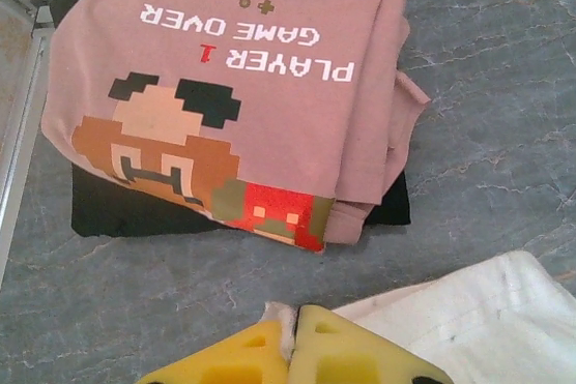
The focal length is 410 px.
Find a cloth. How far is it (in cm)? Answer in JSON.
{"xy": [178, 119], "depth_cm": 24.8}
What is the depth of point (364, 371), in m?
0.070
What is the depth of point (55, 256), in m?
0.366
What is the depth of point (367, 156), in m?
0.251
